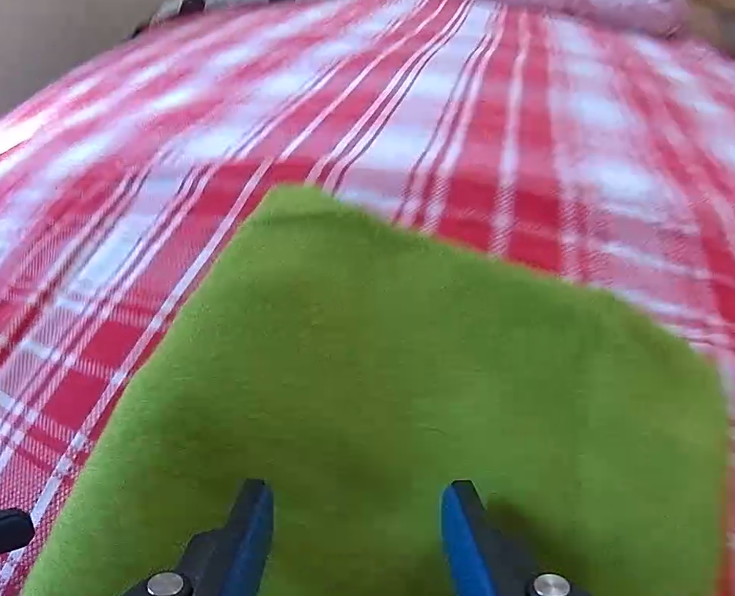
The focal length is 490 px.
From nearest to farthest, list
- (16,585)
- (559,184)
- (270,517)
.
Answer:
(270,517)
(16,585)
(559,184)

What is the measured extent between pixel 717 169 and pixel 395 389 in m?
0.387

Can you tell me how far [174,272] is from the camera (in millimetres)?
257

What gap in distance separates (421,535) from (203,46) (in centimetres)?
85.3

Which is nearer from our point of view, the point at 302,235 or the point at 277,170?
the point at 302,235

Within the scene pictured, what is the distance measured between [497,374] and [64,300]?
246 mm

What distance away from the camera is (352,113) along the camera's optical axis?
400mm

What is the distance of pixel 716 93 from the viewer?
21.09 inches

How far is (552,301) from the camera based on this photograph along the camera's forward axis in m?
0.173

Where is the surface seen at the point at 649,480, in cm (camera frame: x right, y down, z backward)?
(9.3, 5.6, -12.9)

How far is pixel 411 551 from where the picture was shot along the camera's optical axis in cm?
11.6

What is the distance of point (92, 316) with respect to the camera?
9.32 inches

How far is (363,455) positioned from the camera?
13.5 cm

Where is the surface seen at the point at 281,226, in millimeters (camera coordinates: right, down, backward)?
(-35, -30, -197)

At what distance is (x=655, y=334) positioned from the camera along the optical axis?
17.1cm

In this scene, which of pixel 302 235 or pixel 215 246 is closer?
pixel 302 235

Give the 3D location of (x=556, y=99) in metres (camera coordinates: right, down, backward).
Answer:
(0.187, -0.203, -0.427)

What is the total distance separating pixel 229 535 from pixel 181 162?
1.105ft

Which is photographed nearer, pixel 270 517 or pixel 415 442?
pixel 270 517

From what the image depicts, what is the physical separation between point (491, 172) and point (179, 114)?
330 millimetres

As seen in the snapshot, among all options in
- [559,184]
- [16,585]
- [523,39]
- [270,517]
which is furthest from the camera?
[523,39]

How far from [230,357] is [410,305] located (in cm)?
6.5

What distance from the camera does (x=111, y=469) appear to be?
0.413ft
